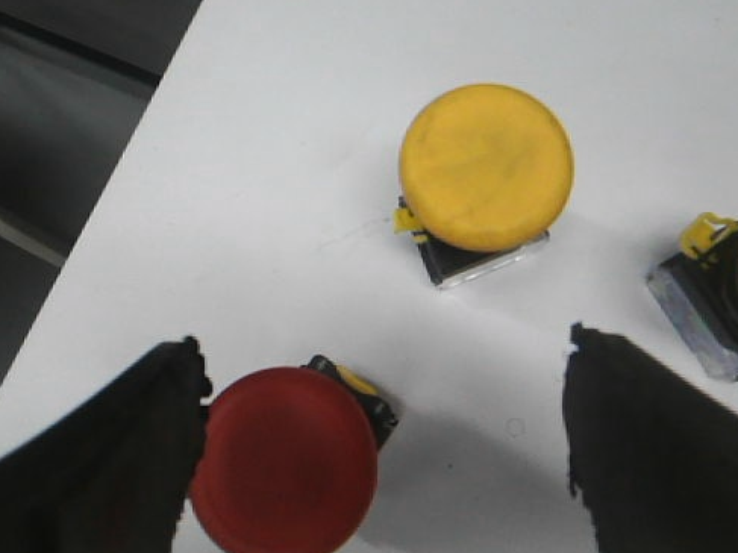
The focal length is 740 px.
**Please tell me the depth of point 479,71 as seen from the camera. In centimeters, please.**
24.9 centimeters

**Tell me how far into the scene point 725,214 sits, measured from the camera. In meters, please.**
0.235 meters

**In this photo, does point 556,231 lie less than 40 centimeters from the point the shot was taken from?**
yep

